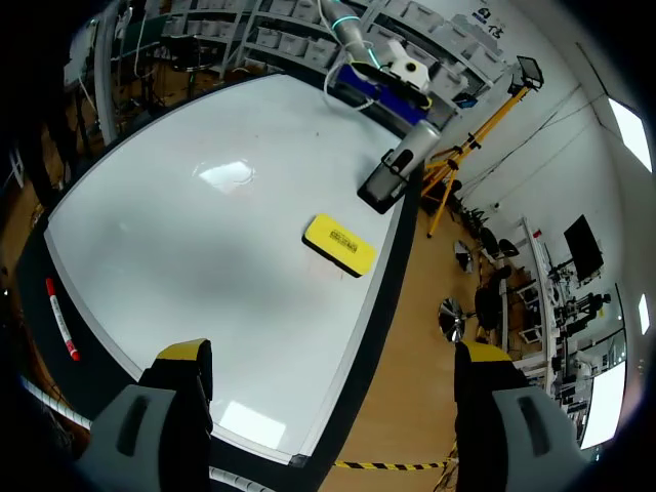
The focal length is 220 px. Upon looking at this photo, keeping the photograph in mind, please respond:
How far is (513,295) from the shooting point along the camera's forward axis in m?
2.05

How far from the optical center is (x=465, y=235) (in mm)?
2215

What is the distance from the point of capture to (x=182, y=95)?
1.16 metres

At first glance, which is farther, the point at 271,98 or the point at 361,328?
the point at 271,98

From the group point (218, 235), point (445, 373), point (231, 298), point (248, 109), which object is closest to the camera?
point (231, 298)

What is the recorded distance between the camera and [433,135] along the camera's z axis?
0.29 metres

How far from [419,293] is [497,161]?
1872 mm

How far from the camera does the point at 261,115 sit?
0.43 metres

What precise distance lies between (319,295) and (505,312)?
2.34 meters

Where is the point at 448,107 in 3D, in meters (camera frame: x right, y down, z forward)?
(1.179, -1.475, 1.623)

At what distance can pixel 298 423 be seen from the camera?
199 mm

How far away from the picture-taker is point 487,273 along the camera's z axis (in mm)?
2114

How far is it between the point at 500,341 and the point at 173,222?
2543 mm

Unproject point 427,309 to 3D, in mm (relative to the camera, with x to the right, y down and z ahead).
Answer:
(688, 424, 1431)

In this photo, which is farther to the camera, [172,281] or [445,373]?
[445,373]

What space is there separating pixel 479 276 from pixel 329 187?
228.7cm

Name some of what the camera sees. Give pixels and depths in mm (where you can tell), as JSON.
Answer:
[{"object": "pen", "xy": [60, 319]}, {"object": "eraser", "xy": [340, 245], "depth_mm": 317}]

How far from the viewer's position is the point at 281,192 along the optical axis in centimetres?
34.6
